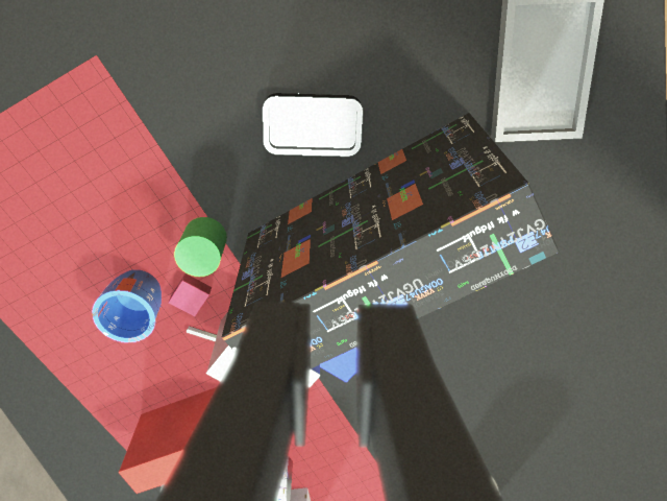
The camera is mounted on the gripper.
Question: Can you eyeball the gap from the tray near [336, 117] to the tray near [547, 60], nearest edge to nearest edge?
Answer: 10.0 centimetres

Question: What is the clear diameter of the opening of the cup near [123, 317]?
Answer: 4.2 centimetres

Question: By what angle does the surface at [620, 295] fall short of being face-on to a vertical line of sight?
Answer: 0 deg

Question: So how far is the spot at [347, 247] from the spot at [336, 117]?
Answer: 12.4 centimetres

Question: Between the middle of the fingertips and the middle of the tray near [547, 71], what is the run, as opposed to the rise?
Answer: 15.9 centimetres

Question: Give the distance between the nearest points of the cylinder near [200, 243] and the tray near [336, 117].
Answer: 7.9 centimetres

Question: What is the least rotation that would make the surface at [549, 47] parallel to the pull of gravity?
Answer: 90 deg

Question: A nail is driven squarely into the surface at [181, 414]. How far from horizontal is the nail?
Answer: 0 deg

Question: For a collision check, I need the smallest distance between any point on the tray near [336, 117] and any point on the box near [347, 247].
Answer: 1.9 centimetres

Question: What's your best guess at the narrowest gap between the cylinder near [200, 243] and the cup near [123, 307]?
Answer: 3.8 centimetres

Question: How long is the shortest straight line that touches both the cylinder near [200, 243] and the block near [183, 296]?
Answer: 2.3 centimetres

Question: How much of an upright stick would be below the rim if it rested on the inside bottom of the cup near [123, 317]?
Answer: 3.6 centimetres

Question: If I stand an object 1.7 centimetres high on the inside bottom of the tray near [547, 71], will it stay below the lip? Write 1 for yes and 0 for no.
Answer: 0

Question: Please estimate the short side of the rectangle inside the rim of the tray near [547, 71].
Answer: 5.5 centimetres

